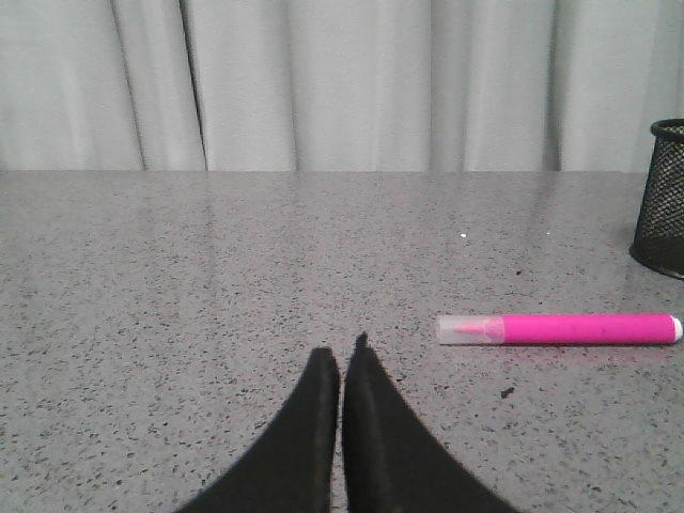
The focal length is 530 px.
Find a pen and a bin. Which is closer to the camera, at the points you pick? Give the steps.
Pen: at (558, 330), depth ~ 28.4 cm
Bin: at (662, 199), depth ~ 36.5 cm
Depths: 28.4 < 36.5
Answer: pen
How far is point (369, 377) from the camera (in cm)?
9.6
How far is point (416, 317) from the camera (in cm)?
31.4
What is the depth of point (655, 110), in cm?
59.1
